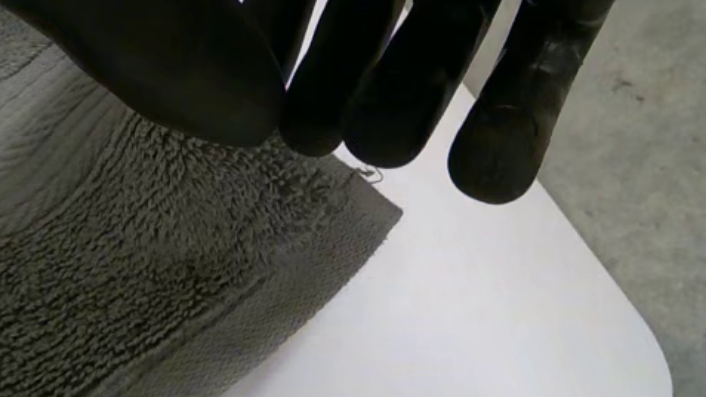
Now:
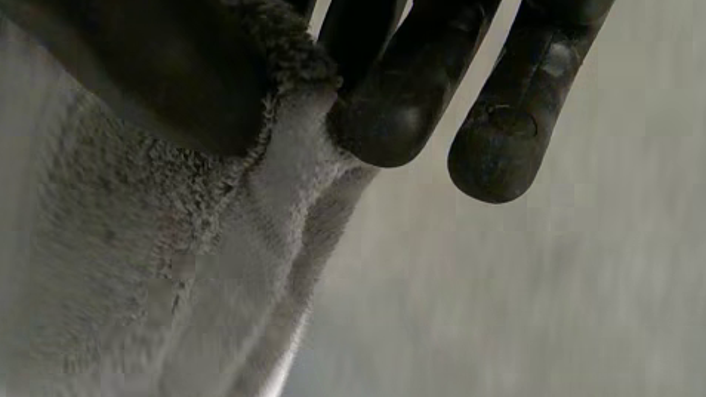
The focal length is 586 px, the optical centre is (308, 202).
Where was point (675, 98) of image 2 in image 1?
out of view
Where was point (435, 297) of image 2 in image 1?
out of view
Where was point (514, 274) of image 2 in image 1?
out of view
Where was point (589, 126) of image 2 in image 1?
out of view
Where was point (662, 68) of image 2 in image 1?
out of view
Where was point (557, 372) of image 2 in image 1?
out of view
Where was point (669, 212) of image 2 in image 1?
out of view
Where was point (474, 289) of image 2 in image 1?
out of view
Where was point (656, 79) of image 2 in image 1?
out of view
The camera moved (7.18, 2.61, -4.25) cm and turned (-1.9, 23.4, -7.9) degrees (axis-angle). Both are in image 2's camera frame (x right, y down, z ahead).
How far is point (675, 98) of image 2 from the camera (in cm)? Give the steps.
Match in image 1: out of view, so can't triangulate
Estimated depth ≈ 52.4 cm
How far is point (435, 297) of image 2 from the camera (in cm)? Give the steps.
Match in image 1: out of view, so can't triangulate
Estimated depth ≈ 63.6 cm
